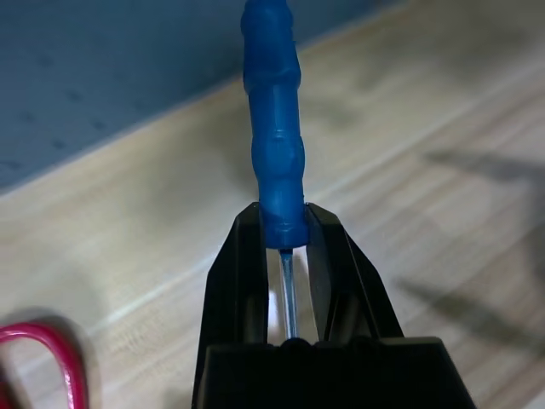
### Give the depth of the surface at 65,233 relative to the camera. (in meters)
Roughly 0.194 m.

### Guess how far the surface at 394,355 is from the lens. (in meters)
Roughly 0.061 m.

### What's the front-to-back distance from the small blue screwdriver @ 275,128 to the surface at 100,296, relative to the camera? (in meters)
Roughly 0.052 m.

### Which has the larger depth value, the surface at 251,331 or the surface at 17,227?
The surface at 17,227.

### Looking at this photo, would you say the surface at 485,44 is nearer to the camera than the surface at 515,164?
No.

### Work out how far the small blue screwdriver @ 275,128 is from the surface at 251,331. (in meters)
Roughly 0.077 m.

